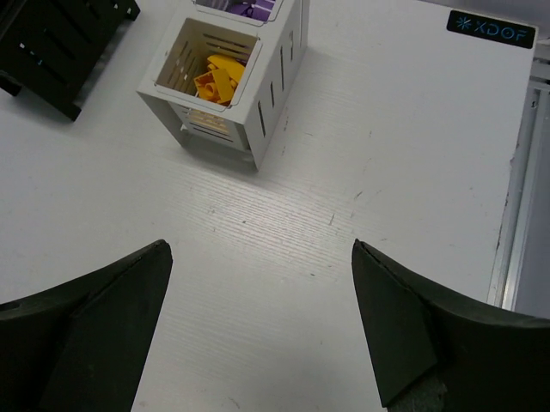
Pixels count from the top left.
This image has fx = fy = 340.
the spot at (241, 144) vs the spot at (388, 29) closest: The spot at (241, 144)
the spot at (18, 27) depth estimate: 33.7 cm
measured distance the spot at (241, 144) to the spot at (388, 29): 26.4 cm
